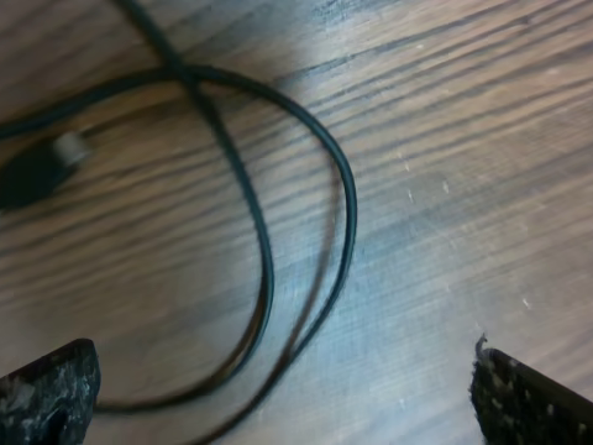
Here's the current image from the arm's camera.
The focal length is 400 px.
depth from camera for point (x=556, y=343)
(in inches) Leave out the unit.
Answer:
7.0
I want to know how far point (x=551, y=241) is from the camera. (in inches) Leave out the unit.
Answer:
6.1
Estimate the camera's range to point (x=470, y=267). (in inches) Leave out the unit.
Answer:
6.1
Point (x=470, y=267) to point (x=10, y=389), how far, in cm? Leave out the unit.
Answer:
14.6
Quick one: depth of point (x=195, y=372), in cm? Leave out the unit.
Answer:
15.5
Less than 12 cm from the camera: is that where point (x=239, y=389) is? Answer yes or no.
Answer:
No
